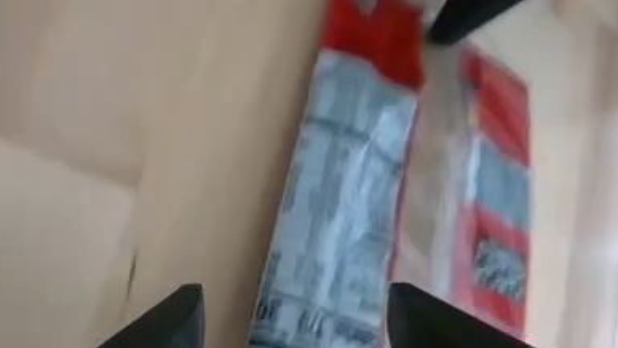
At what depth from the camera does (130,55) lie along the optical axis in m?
0.13

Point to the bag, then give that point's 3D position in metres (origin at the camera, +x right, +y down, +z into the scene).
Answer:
(329,257), at (0.006, 0.025, 0.154)

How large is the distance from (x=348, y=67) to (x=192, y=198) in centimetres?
7.0

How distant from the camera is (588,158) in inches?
10.72

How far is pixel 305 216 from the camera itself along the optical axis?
0.15 meters

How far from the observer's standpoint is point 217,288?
0.451 ft

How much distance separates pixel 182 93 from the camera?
13.9 centimetres

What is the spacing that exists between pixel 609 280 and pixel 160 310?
0.26 meters

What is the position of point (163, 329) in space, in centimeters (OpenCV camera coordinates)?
(-2.3, 2.4, 7.7)

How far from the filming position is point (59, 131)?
118 mm

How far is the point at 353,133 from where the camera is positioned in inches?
6.62

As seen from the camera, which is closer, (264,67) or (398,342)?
(398,342)

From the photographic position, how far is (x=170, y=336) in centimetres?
7.5

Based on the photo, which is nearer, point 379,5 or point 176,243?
point 176,243

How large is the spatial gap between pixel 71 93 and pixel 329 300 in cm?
9.0

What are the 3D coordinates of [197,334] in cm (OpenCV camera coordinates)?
(-2.0, 2.9, 8.9)

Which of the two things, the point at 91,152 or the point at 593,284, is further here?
the point at 593,284

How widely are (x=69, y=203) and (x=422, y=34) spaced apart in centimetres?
14.0
